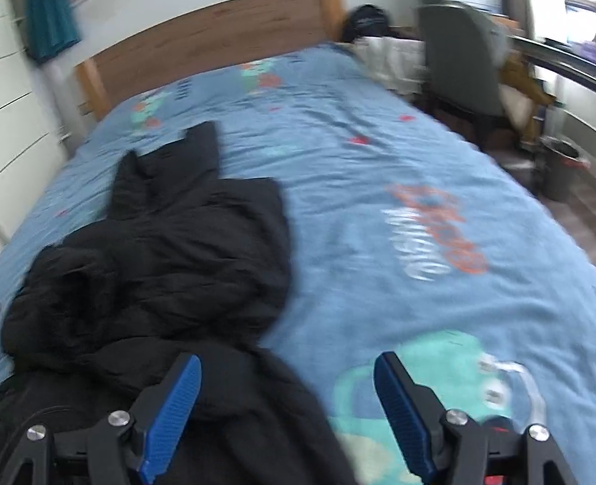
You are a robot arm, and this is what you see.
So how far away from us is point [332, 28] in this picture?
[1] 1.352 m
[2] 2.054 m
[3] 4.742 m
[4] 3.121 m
[1]
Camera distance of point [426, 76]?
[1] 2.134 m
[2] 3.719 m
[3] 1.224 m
[3]
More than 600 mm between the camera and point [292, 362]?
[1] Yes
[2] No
[2]
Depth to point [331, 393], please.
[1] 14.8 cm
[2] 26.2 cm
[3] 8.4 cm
[2]
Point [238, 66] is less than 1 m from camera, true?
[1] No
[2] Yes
[1]
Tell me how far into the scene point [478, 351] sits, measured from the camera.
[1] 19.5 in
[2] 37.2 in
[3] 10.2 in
[3]
